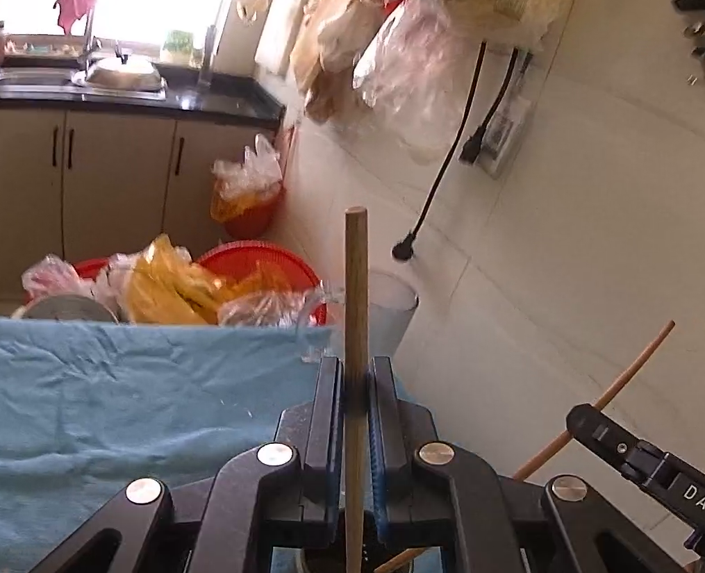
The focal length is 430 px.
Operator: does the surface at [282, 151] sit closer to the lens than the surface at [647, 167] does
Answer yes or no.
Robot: no
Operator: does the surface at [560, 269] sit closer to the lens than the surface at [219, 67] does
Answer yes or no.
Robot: yes
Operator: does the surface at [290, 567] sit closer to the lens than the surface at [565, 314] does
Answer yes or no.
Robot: yes
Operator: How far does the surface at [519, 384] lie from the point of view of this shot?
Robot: 52.8 centimetres
